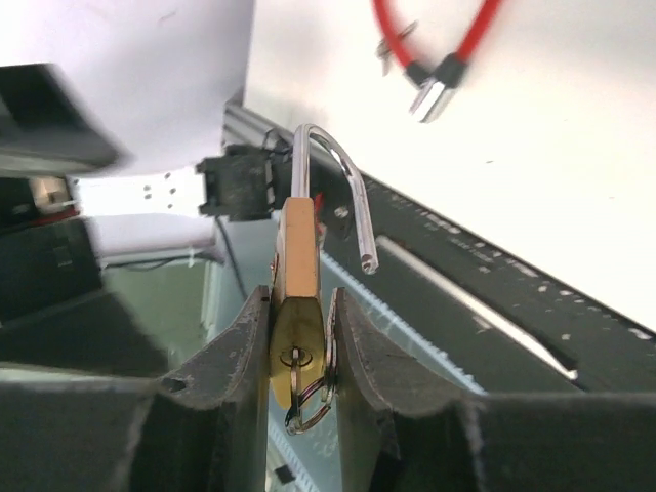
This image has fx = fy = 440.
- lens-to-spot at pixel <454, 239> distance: 41.4 cm.
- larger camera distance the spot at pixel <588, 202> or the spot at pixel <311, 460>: The spot at pixel <311, 460>.
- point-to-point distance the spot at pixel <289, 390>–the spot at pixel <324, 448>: 55.7 cm.
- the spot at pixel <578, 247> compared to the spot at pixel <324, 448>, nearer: The spot at pixel <578, 247>.
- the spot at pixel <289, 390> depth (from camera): 12.6 cm.
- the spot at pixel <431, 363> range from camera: 44.9 cm.
